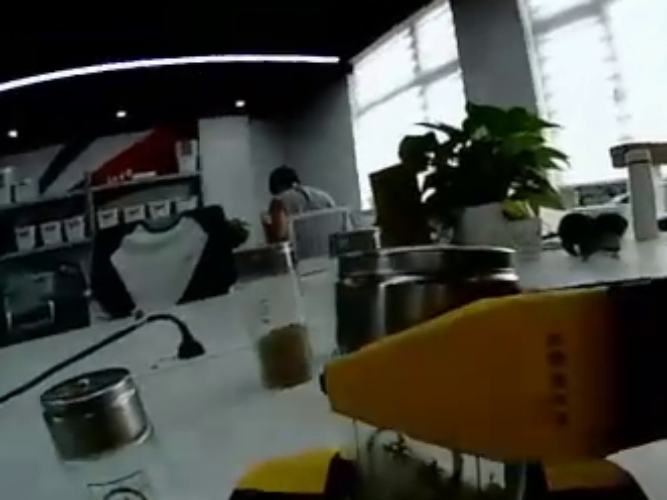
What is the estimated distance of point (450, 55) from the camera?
9.960ft

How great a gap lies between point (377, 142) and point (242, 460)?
4.05 m

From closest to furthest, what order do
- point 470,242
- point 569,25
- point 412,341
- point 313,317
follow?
point 412,341 < point 313,317 < point 470,242 < point 569,25

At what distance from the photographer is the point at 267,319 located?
0.36m

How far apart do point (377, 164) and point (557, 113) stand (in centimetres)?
208.7

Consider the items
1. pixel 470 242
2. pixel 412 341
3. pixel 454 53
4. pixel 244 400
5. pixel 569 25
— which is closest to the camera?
pixel 412 341

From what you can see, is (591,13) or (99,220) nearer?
(591,13)

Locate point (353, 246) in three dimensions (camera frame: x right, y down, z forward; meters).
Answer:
(0.019, -0.003, 0.409)

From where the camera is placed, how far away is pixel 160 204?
15.511ft

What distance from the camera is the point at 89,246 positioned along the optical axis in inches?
167.83

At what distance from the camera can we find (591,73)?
1.98 m

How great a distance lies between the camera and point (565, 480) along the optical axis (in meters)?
0.07

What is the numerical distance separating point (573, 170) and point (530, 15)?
3.654 ft

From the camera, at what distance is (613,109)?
6.233ft

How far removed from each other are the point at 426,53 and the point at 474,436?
3.73 metres

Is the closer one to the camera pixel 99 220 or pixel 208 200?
pixel 99 220

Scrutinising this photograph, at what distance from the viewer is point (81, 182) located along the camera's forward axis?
4.44 m

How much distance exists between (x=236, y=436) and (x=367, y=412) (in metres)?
0.24

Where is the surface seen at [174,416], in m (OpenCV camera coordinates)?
(-0.142, 0.135, 0.323)

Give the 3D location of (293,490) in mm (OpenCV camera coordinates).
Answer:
(-12, 55, 88)

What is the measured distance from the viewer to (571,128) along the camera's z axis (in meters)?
2.18

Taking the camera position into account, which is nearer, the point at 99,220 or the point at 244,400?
the point at 244,400

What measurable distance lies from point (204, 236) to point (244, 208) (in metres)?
4.10
